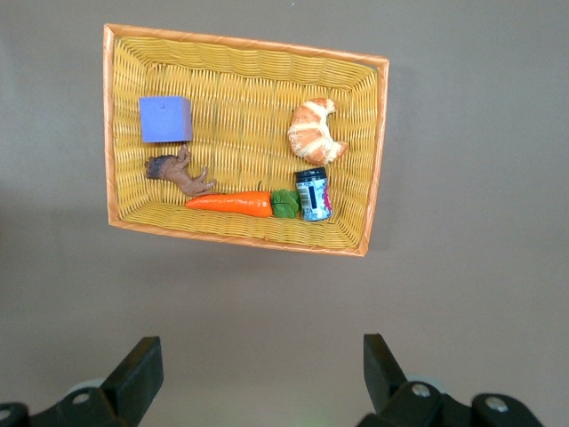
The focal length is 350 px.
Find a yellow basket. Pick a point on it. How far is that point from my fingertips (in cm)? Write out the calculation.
Where the fingertips would meet: pixel (263, 340), depth: about 16.4 cm
Yellow basket: pixel (244, 84), depth: about 52.9 cm
Ahead = object depth - fingertip depth = 52.9 - 16.4 = 36.5 cm
Right of the fingertips: about -5.5 cm
Down from the fingertips: about -26.0 cm
Straight-line distance = sqrt(ahead^2 + right^2 + down^2) = sqrt(36.5^2 + (-5.5)^2 + (-26.0)^2) = 45.1 cm
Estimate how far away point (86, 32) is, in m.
0.52
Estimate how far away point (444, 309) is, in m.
0.60
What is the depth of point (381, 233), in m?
0.57
